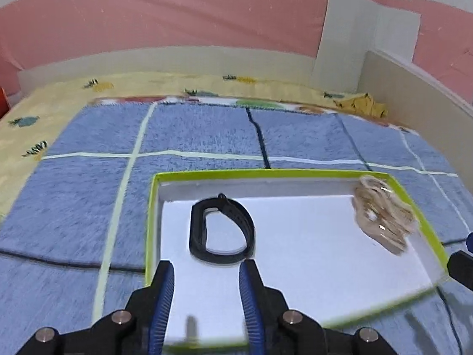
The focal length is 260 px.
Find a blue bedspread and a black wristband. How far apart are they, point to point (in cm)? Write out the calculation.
Blue bedspread: at (77, 216), depth ≈ 23.0 cm
Black wristband: at (231, 208), depth ≈ 22.9 cm
Gap in the image plane ≈ 14.8 cm
Depth gap = 23.0 - 22.9 = 0.1 cm
Total distance = sqrt(gap in the image plane^2 + depth gap^2) = sqrt(14.8^2 + 0.1^2) = 14.8 cm
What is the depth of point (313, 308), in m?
0.17
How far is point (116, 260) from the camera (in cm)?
19.9
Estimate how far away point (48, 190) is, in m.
0.25
